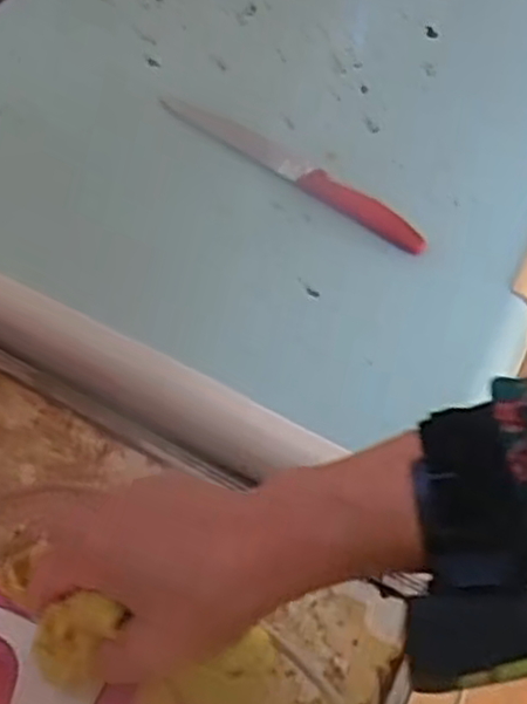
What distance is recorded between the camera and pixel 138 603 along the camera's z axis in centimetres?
36.5

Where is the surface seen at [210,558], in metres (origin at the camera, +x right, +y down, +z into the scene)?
(-0.022, 0.084, 0.361)

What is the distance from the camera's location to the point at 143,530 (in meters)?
0.37

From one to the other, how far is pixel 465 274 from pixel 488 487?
0.900 feet

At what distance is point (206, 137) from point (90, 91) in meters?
0.11

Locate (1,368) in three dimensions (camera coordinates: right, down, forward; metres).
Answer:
(-0.171, 0.011, 0.562)

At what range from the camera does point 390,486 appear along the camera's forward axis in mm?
354

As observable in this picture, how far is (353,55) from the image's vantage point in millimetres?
714

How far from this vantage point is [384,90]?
69.4cm

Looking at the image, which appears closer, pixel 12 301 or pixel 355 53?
pixel 12 301

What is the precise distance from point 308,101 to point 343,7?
0.13m

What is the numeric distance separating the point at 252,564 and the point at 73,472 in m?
0.20

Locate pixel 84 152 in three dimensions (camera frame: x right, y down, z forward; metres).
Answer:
(-0.135, -0.150, 0.636)

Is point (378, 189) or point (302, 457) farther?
point (378, 189)

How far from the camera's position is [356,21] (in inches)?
28.75

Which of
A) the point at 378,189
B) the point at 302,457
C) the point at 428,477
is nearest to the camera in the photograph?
the point at 428,477

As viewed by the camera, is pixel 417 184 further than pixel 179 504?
Yes

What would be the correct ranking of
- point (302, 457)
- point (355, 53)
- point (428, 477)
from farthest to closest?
point (355, 53), point (302, 457), point (428, 477)

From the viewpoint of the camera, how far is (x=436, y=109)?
2.288 feet

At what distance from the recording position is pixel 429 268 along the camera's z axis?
0.59 meters

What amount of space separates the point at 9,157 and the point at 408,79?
335 millimetres

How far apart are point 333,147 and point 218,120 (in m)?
0.09

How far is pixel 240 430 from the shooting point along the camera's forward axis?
20.38 inches
